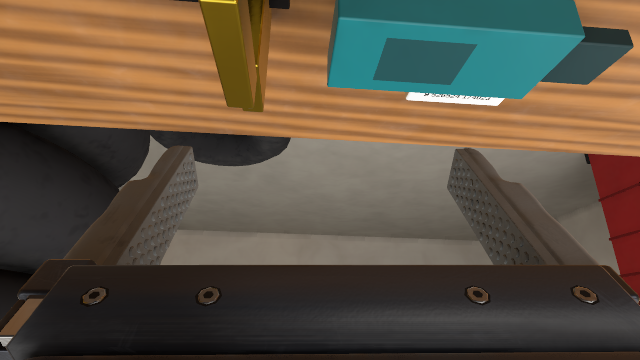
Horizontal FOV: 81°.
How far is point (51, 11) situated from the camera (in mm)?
403

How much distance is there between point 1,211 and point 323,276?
38.89 inches

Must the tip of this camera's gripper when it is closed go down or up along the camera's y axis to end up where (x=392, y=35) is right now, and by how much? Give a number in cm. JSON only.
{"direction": "up", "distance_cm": 11.1}

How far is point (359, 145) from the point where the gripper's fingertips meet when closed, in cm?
236.7

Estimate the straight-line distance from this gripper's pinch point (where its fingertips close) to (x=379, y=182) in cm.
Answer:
300.5

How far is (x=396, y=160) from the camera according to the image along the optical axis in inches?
106.94

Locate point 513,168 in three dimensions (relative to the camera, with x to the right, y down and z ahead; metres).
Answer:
(1.446, -0.086, 2.809)

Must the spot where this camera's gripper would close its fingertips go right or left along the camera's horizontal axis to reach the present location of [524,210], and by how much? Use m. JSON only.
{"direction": "right", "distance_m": 0.063}

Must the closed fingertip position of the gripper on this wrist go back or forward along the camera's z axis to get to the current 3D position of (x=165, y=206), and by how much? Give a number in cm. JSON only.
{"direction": "back", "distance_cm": 3.6}

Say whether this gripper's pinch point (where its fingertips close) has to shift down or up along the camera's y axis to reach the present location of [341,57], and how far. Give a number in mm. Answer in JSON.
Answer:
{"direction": "up", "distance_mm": 102}

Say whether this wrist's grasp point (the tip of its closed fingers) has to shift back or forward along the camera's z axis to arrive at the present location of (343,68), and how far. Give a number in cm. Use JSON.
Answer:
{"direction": "forward", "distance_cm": 17.9}

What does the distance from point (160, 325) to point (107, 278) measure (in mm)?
18

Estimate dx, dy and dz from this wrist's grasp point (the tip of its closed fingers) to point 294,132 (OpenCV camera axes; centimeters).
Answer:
(-4.6, -7.6, 47.8)

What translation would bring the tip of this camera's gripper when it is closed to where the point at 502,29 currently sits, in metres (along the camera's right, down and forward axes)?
(0.142, -0.113, 0.133)

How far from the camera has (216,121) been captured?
0.613 metres

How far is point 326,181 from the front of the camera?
10.266 feet

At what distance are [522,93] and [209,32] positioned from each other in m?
0.310

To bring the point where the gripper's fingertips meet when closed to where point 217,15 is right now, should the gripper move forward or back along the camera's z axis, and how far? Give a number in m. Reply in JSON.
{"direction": "forward", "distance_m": 0.032}

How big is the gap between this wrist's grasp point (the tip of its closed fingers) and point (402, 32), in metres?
0.187

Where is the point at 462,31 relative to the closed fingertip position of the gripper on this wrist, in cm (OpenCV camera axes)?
(11.1, -11.2, 13.4)
